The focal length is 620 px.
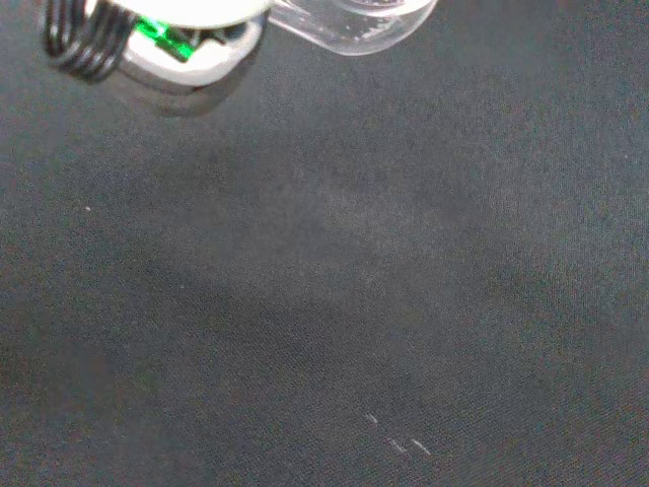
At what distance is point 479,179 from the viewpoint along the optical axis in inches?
8.24

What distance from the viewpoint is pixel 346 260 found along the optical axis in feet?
0.618

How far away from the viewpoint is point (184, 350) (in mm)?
169

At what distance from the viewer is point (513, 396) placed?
0.178 meters

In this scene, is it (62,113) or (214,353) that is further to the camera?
(62,113)

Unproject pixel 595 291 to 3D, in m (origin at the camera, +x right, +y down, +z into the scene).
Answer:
(0.085, 0.015, 0.197)

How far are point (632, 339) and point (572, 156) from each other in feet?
0.219

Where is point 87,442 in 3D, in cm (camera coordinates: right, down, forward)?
(-5.9, 4.9, 15.5)

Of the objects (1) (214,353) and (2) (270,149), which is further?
(2) (270,149)

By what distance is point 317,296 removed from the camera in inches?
7.15

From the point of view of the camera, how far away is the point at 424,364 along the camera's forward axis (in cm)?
17.8

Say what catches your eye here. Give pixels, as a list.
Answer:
- clear weighing funnel (355, 22)

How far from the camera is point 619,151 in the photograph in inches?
8.82

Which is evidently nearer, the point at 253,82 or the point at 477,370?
the point at 477,370

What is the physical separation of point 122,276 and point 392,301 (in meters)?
0.078

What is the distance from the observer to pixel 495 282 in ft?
0.634

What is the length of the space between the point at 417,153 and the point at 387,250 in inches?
1.53

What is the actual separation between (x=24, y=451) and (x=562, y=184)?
18.0cm
